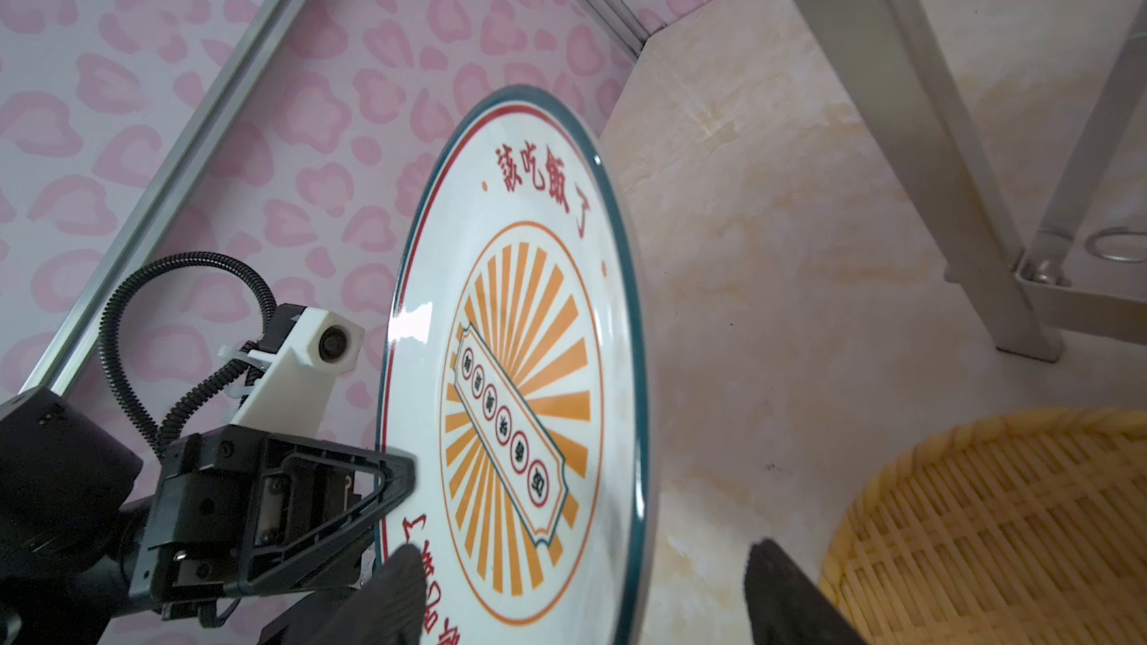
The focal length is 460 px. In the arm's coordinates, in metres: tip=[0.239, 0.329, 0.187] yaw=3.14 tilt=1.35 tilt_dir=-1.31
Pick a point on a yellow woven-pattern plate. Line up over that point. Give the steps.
Yellow woven-pattern plate: at (1030, 562)
Spot straight below the gripper: (597, 573)
Error right in the picture ≈ 0.051 m
Error up in the picture ≈ 0.024 m
Picture right, in the arm's axes = (cos(yaw), sin(yaw)) = (cos(3.14), sin(3.14)) = (-1.000, 0.002)
Picture up, in the arm's axes = (-sin(yaw), cos(yaw)) = (-0.002, -1.000)
Move = error right · picture right + error up · picture up = 0.051 · (-1.000, 0.002) + 0.024 · (-0.002, -1.000) = (-0.051, -0.024) m
New position = tip + move = (0.239, 0.329) + (-0.051, -0.024) = (0.188, 0.305) m
Distance to move = √((-0.051)² + (-0.024)²) = 0.056 m
Lined up before moving (within 0.02 m)? 0.056 ≥ 0.02, so no
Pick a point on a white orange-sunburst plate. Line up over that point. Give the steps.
White orange-sunburst plate: at (513, 386)
Spot straight below the gripper: (597, 573)
Error right in the picture ≈ -0.032 m
Error up in the picture ≈ 0.058 m
Picture right, in the arm's axes = (cos(yaw), sin(yaw)) = (cos(3.14), sin(3.14)) = (-1.000, 0.002)
Picture up, in the arm's axes = (-sin(yaw), cos(yaw)) = (-0.002, -1.000)
Move = error right · picture right + error up · picture up = -0.032 · (-1.000, 0.002) + 0.058 · (-0.002, -1.000) = (0.032, -0.058) m
New position = tip + move = (0.239, 0.329) + (0.032, -0.058) = (0.271, 0.271) m
Distance to move = √(0.032² + (-0.058)²) = 0.066 m
Lined up before moving (within 0.02 m)? 0.066 ≥ 0.02, so no
